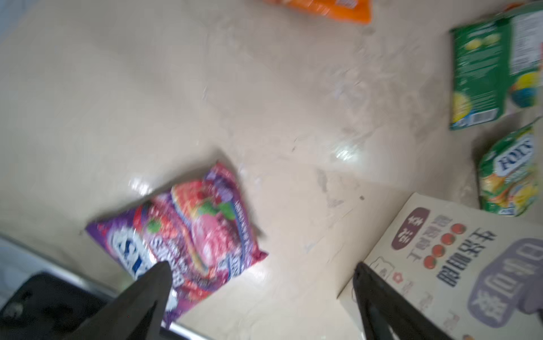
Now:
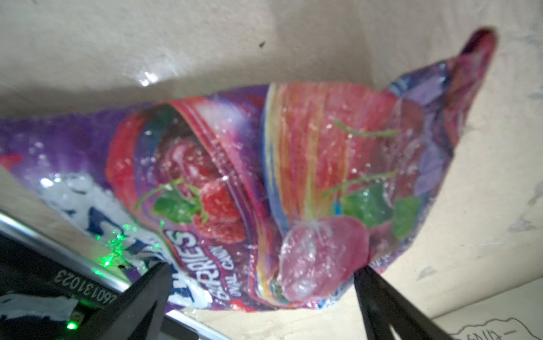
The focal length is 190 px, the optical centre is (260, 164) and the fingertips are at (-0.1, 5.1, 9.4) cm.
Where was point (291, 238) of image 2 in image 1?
[193, 229]
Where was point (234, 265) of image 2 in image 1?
[179, 251]
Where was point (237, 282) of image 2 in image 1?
[184, 263]
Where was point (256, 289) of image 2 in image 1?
[193, 265]
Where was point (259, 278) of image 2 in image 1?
[191, 255]
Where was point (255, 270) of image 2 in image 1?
[188, 250]
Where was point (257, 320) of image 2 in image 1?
[223, 316]
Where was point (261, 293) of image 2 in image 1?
[195, 266]
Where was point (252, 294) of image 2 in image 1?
[192, 270]
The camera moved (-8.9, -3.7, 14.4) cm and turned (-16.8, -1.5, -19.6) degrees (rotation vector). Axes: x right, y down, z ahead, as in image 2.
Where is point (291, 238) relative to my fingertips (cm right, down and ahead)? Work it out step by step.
Same point in image 1: (193, 229)
Lens distortion: small
Without the rotation = (193, 229) rotated by (16.8, 1.5, 19.6) degrees = (193, 148)
Disparity in x = 193 - 291 = -98 px
Pixels from centre = 193 - 260 = -67 px
Depth = (focal length * move right - pixels from centre * move ahead) / disparity = (190 * (-8.9) - (-67) * 14.4) / (-98) = (-1691 - (-964.8)) / (-98) = -726.2 / (-98) = 7.4 cm
Right of the camera ≈ 1.2 cm
Down from the camera ≈ 2.7 cm
Offset = (right, down, depth) - fingertips = (1.2, 2.7, 7.4) - (-0.1, 5.1, 9.4) = (1.3, -2.4, -2.0) cm
If I closed now, would that point be between the fingertips? no
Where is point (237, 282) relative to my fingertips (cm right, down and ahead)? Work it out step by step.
Same point in image 1: (184, 263)
Lens distortion: small
Without the rotation = (184, 263) rotated by (16.8, 1.5, 19.6) degrees = (178, 174)
Disparity in y = 174 - 282 = -108 px
Pixels from centre = 174 - 164 = 10 px
Depth = (focal length * move down - pixels from centre * move ahead) / disparity = (190 * (-3.7) - 10 * 14.4) / (-108) = (-703 - 144) / (-108) = -847 / (-108) = 7.8 cm
Right of the camera ≈ -1.0 cm
Down from the camera ≈ 4.6 cm
Offset = (right, down, depth) - fingertips = (-1.0, 4.6, 7.8) - (-0.1, 5.1, 9.4) = (-0.9, -0.5, -1.6) cm
If I closed now, would that point be between the fingertips? maybe
